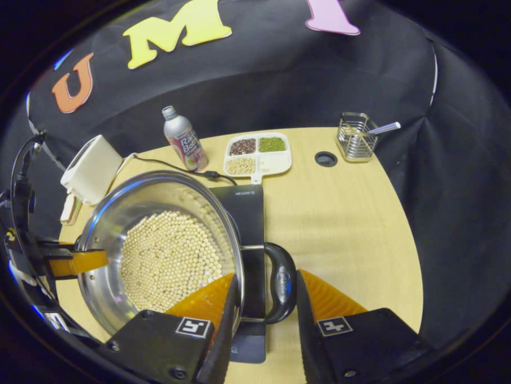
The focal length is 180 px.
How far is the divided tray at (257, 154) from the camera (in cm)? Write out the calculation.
True size ≈ 16.1 cm
Edges: (223, 161), (291, 155)
Apparent size = √((291 − 223)² + (161 − 155)²) = 68 px
Distance = focal length × true size / apparent size = 180 × 16.1 / 68 = 42.6 cm
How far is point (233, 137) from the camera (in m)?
0.492
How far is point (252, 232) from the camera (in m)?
0.269
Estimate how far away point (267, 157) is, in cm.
40.9
